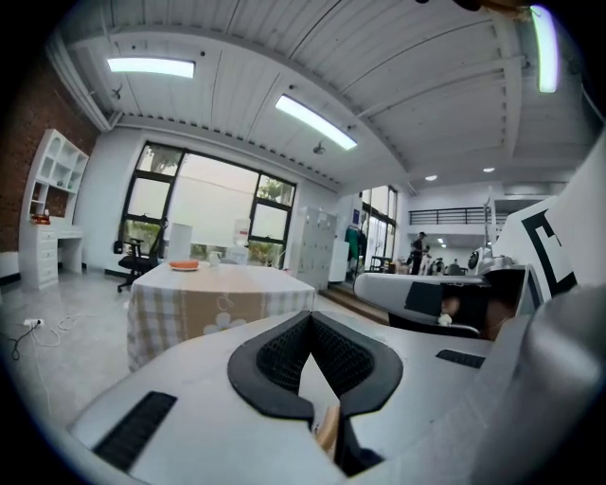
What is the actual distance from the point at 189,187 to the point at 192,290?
9.608 ft

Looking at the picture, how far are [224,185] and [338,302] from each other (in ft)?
10.839

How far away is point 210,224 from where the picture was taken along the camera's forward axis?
2.542m

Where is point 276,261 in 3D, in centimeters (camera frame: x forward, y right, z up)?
(331.6, -70.2, -48.7)

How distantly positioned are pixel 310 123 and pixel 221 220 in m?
2.371

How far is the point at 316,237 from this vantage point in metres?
3.031

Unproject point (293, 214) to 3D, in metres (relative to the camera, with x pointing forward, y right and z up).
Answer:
(3.357, -0.325, 0.638)

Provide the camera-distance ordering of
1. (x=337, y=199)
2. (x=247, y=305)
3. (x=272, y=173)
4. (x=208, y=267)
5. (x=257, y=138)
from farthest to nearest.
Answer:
(x=337, y=199) → (x=272, y=173) → (x=257, y=138) → (x=208, y=267) → (x=247, y=305)

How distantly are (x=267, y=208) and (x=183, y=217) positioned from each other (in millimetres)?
1768

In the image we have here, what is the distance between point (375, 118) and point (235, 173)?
279.4 centimetres

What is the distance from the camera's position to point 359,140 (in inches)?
80.57

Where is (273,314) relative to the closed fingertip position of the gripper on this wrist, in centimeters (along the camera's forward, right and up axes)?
(48.8, -15.9, -27.5)

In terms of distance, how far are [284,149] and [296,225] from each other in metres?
1.640

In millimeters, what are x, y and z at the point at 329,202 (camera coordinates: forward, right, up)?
(3737, 597, 1050)

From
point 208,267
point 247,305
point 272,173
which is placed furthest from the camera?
point 272,173

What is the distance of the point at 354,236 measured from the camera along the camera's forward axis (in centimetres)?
385.1

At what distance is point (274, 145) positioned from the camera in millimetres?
2521

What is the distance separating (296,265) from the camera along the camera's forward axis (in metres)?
2.831

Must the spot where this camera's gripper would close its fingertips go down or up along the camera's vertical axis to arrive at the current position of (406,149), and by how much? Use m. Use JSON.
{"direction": "up", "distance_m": 1.632}

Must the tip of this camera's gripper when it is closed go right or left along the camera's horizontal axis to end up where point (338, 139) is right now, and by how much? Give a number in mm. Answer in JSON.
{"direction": "right", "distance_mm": 426}

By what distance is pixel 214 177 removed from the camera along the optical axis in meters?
2.521

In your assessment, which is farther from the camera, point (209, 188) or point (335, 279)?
point (335, 279)

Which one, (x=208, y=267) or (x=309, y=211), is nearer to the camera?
(x=208, y=267)

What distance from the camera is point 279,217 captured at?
3344 mm

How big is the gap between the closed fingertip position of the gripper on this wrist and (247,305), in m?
0.534

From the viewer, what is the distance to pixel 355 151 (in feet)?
7.700

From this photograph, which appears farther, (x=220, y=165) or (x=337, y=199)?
(x=337, y=199)
